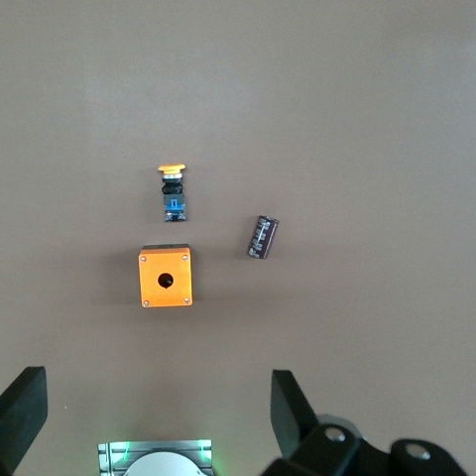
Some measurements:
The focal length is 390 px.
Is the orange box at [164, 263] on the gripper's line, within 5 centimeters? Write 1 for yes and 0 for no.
1

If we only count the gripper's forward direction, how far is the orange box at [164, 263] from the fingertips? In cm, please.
37.0

